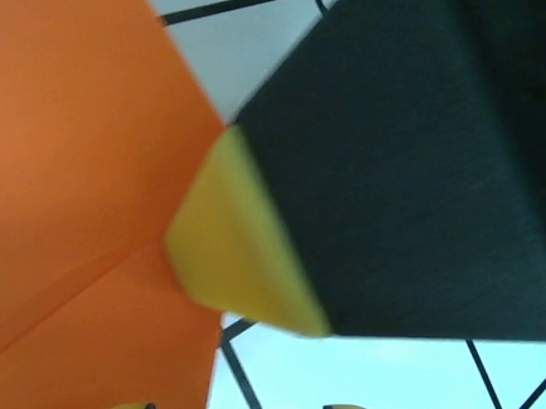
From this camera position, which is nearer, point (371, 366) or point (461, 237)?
point (461, 237)

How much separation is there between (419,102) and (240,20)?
131mm

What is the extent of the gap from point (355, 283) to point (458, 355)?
15.7 cm

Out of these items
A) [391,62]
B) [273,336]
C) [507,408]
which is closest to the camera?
[391,62]

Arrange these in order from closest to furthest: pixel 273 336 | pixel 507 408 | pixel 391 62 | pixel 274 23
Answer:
pixel 391 62 → pixel 273 336 → pixel 274 23 → pixel 507 408

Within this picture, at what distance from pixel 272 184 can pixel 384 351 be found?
13.2 cm

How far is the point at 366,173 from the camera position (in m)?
0.070

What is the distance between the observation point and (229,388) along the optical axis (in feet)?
0.490

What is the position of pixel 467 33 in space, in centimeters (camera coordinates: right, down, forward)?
(2.4, -2.1, 6.6)

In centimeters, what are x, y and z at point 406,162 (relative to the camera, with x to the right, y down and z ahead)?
(1.8, -0.5, 6.8)

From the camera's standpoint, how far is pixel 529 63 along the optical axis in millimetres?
70

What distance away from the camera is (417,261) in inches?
2.75

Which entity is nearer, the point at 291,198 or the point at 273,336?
the point at 291,198

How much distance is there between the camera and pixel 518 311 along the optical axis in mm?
68

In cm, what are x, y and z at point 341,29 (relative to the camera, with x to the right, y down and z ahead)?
(0.9, -2.3, 6.8)

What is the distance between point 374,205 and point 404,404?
0.142m

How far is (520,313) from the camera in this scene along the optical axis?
6.8cm

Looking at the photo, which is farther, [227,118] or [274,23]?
[274,23]

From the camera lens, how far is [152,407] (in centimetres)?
8.5

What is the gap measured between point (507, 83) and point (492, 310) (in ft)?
0.100

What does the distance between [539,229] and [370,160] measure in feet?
0.076

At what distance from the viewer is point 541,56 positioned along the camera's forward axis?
2.72 inches

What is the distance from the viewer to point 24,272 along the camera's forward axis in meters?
0.116
